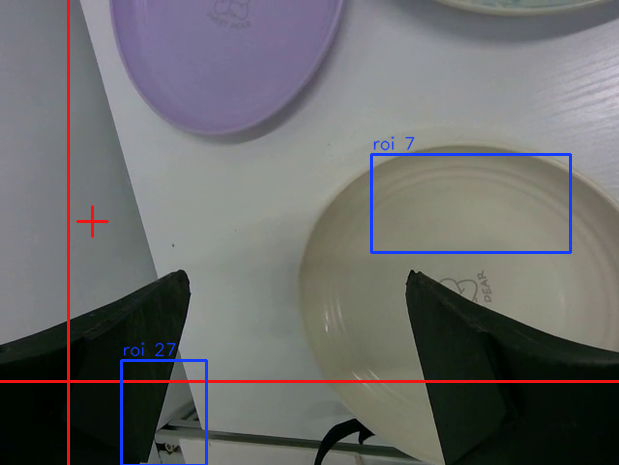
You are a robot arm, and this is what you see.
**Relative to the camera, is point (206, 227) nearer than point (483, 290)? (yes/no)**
no

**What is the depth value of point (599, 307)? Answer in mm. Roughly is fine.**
201 millimeters

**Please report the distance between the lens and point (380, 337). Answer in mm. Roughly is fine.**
265 millimeters

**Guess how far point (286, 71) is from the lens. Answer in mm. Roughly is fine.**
259 millimeters

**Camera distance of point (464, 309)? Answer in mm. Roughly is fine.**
100 millimeters

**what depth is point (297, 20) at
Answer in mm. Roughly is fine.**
248 millimeters

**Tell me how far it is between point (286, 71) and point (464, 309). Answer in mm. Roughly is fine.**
214 millimeters

